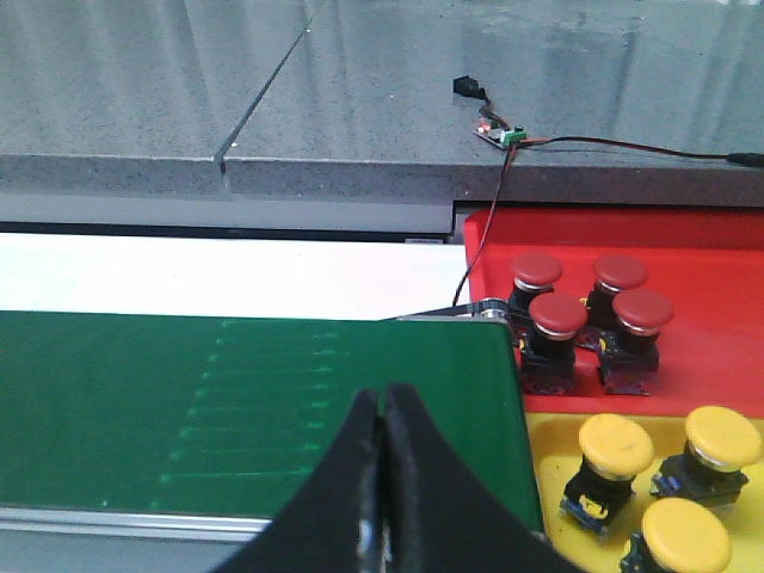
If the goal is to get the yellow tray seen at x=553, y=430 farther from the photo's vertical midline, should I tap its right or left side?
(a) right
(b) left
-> b
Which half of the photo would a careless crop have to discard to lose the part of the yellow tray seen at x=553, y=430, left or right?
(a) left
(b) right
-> b
